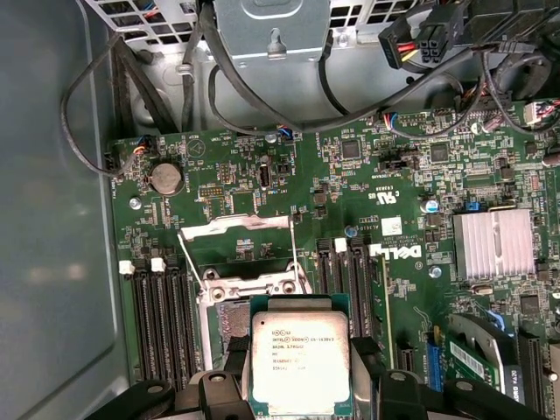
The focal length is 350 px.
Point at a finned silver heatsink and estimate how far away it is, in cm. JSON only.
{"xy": [493, 240], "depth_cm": 21.6}
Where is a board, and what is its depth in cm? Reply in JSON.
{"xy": [335, 178], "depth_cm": 22.9}
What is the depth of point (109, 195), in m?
0.23
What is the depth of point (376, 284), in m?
0.23
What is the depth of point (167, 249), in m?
0.23
